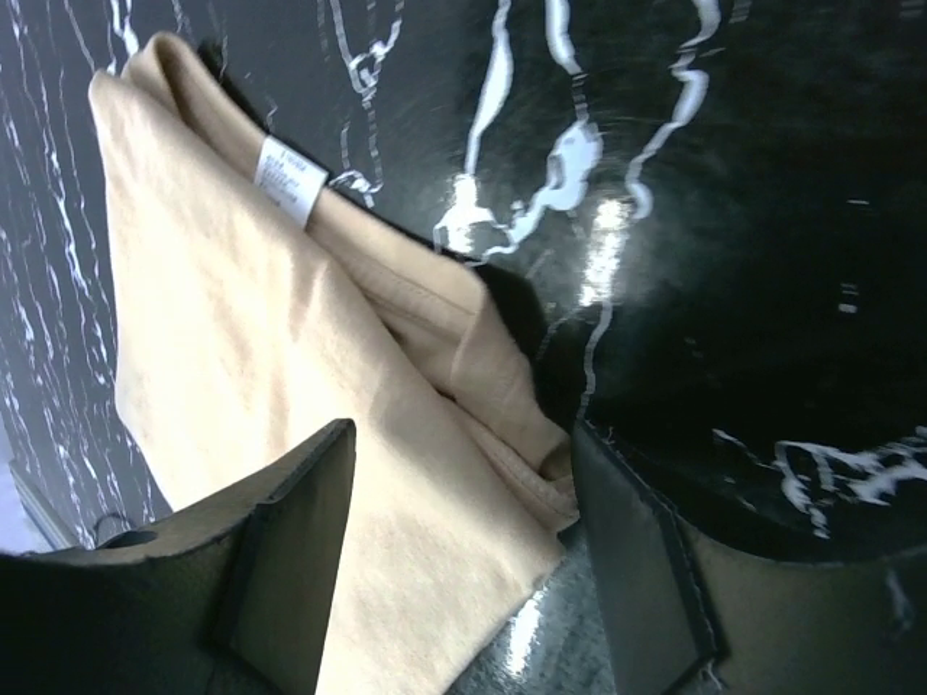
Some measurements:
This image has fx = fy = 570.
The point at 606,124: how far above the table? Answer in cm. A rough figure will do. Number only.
0
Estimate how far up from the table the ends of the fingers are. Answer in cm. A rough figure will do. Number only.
2
